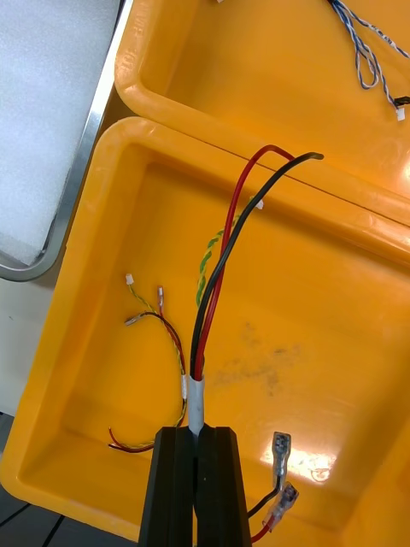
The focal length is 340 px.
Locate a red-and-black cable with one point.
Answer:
(197, 397)

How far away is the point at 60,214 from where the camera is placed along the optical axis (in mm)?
260

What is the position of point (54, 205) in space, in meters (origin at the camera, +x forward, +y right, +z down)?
(0.274, -0.117, -0.055)

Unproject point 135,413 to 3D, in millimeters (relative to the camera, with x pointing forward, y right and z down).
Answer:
(319, -59, 133)

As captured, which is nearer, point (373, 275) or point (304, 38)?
point (304, 38)

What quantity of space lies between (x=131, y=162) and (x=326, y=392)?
0.839ft

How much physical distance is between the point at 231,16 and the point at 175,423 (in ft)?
1.118

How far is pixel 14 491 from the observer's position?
0.269 m

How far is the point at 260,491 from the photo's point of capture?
330mm

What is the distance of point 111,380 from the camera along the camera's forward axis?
0.313m

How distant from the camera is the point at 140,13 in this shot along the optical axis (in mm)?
189

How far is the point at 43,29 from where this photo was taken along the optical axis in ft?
0.809

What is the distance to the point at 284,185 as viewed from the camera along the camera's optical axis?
0.677 ft

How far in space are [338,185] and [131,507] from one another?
0.299 metres

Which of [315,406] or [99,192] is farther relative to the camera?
[315,406]

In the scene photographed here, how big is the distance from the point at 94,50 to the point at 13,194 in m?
0.128

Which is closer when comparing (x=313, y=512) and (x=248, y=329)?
(x=248, y=329)

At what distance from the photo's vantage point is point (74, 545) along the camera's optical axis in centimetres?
37.7
